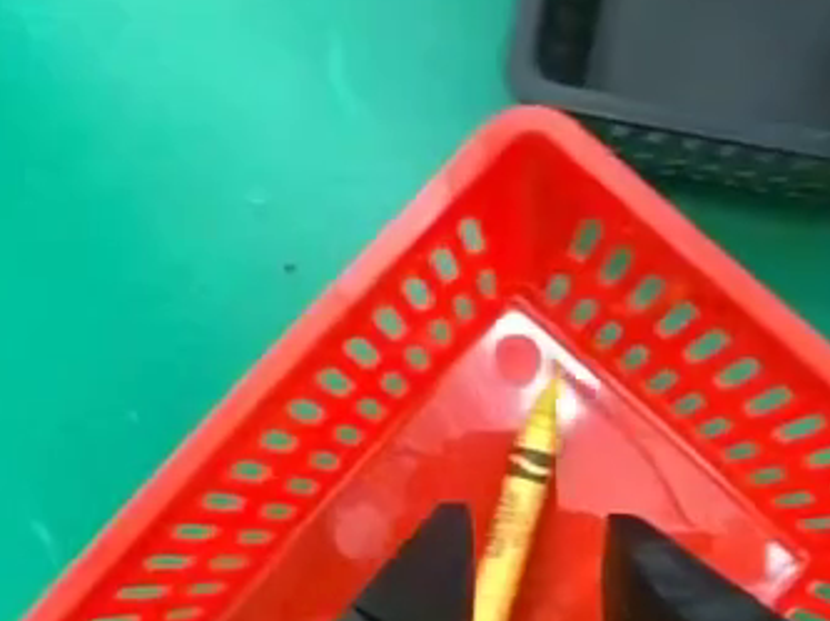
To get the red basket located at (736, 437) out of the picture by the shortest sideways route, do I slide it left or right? right
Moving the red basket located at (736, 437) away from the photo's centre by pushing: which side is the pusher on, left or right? left
